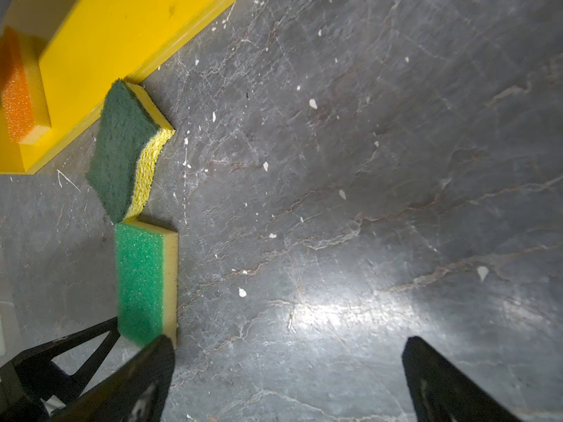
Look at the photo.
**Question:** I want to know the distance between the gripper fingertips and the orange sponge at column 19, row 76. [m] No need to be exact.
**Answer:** approximately 0.43 metres

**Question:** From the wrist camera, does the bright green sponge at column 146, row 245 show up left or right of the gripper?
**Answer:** left

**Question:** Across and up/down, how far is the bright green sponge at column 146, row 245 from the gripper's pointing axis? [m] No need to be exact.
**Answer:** left 0.13 metres / down 0.04 metres

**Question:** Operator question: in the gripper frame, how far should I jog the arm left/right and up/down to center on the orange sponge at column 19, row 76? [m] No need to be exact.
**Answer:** left 0.32 metres / up 0.10 metres

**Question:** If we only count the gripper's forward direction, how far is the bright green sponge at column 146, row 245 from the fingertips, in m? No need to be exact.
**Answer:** approximately 0.12 metres

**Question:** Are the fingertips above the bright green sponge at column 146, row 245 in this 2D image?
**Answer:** no

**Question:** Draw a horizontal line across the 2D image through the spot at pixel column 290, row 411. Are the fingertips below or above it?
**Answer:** above

